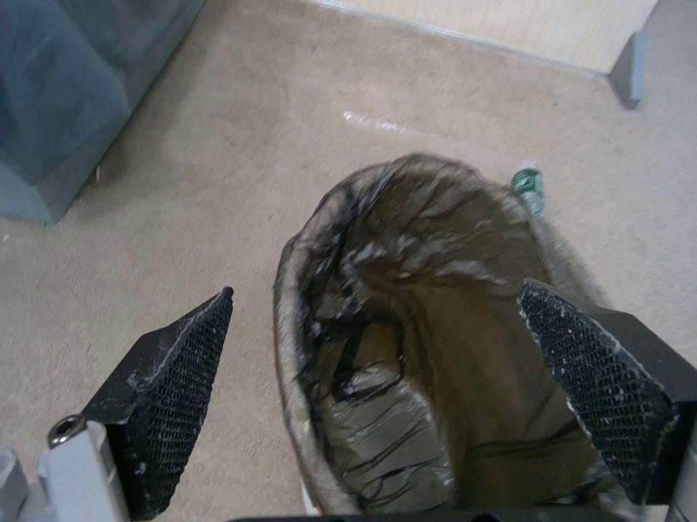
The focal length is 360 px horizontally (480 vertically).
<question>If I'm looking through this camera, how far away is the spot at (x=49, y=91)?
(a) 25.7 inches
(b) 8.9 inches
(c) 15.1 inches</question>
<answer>c</answer>
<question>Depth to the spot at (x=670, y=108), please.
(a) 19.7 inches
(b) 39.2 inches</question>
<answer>b</answer>
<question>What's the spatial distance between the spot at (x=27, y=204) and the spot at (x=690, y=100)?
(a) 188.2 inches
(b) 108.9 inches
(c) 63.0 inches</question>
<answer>c</answer>
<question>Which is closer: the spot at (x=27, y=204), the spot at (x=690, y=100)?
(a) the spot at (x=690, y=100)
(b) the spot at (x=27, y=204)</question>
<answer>b</answer>
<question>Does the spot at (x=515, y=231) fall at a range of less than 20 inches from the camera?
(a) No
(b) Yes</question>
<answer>b</answer>
